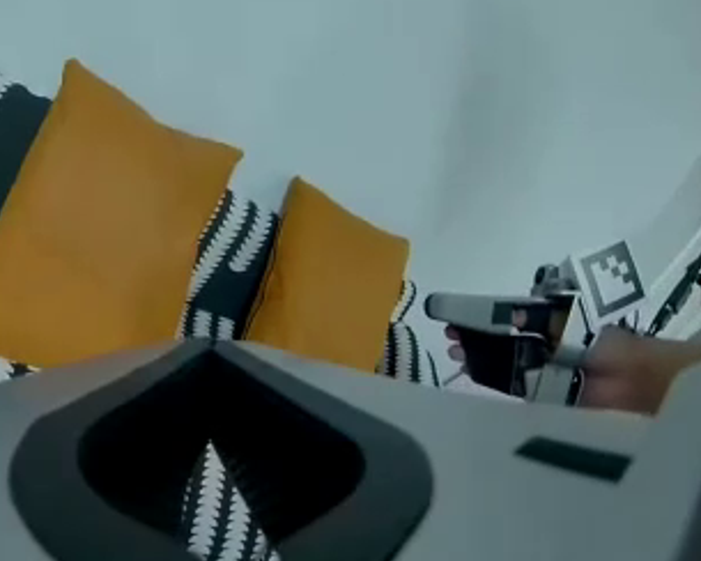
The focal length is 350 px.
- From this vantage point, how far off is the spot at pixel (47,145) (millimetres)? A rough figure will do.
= 343
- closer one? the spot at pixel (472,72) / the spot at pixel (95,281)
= spot at pixel (95,281)
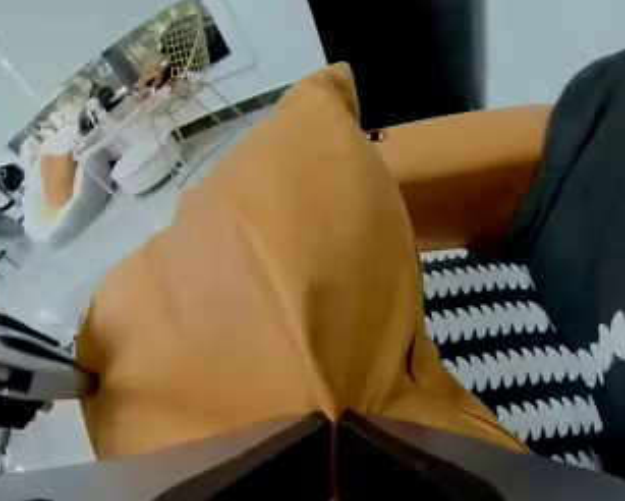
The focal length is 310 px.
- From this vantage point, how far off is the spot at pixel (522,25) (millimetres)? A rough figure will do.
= 420
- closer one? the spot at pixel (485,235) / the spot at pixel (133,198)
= spot at pixel (485,235)
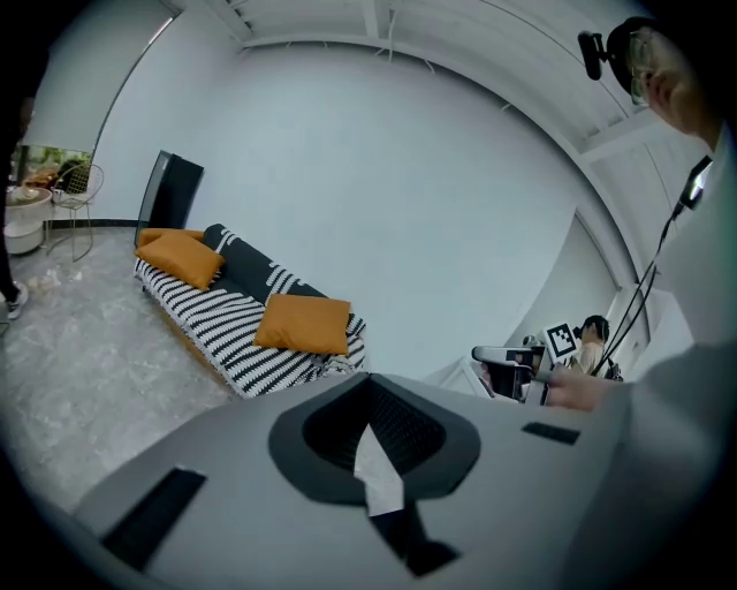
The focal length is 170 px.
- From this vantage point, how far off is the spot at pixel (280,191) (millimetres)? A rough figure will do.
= 1105
